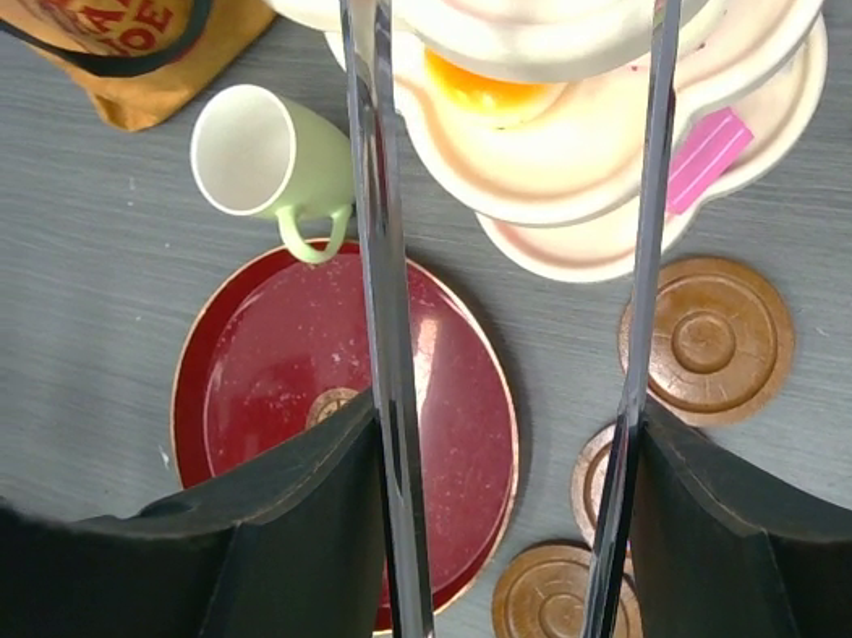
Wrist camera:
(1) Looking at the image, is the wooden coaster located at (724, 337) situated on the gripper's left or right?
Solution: right
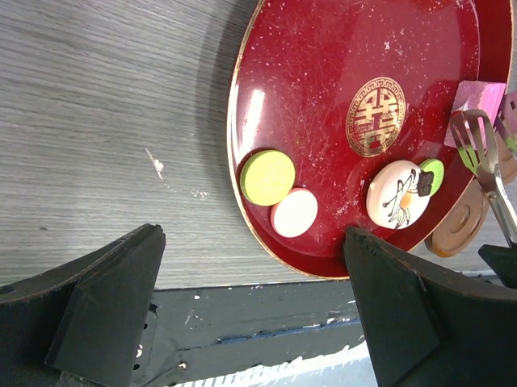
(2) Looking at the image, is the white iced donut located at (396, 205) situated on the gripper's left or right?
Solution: right
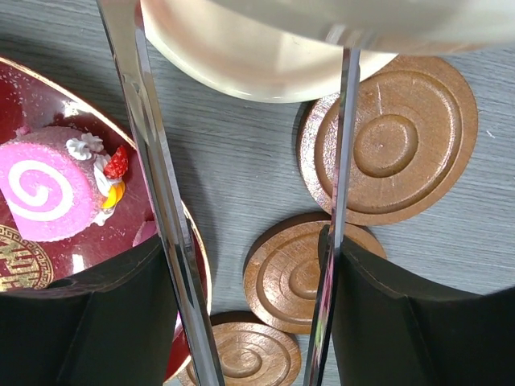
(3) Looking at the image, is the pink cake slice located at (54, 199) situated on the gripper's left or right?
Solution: left
